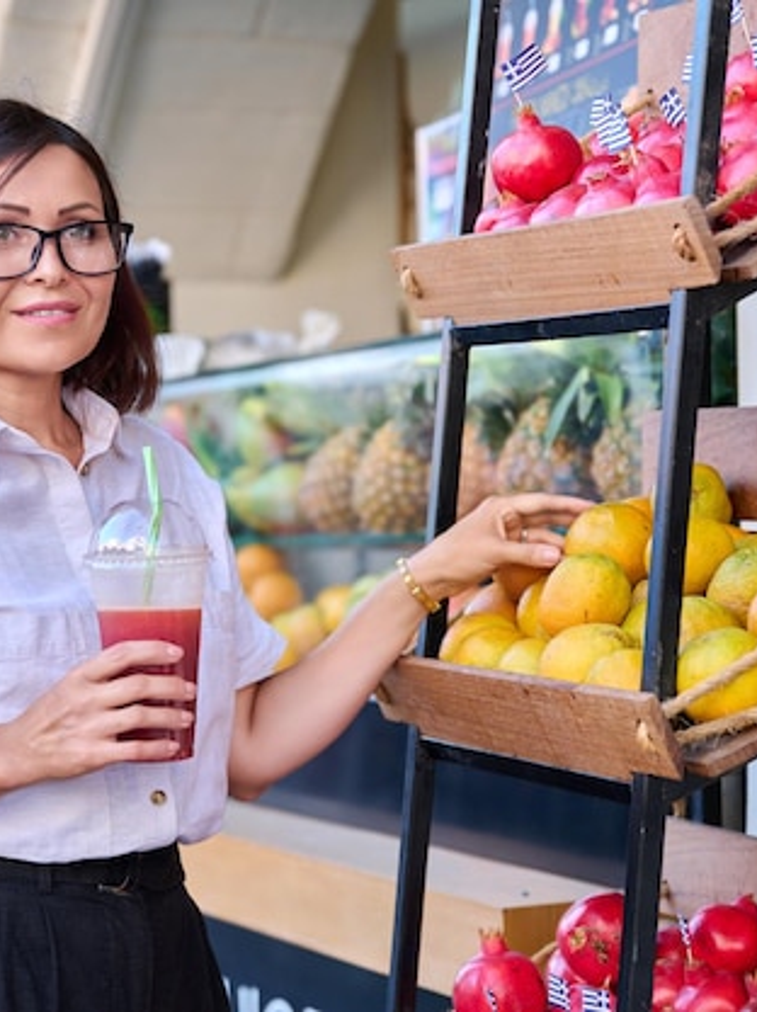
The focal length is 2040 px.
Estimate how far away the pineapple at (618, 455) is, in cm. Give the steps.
Endpoints: (622, 411), (620, 499)
Real size ≈ 15.3 cm
Apparent size = √((622 - 620)² + (499 - 411)²) = 88 px
Distance from the camera = focal length · real size / apparent size = 2040 · 15.3 / 88 = 354.7 cm
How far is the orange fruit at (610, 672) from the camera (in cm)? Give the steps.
Endpoints: (587, 673), (642, 673)
Real size ≈ 5.6 cm
Apparent size = 642 - 587 = 55 px
Distance from the camera = focal length · real size / apparent size = 2040 · 5.6 / 55 = 207.7 cm
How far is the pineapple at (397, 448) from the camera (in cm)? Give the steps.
Endpoints: (418, 381), (406, 534)
Real size ≈ 31.6 cm
Apparent size = √((418 - 406)² + (534 - 381)²) = 153 px
Distance from the camera = focal length · real size / apparent size = 2040 · 31.6 / 153 = 421.3 cm
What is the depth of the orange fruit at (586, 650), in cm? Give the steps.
Endpoints: (545, 678), (616, 626)
Real size ≈ 9.5 cm
Apparent size = √((616 - 545)² + (678 - 626)²) = 88 px
Distance from the camera = focal length · real size / apparent size = 2040 · 9.5 / 88 = 220.2 cm
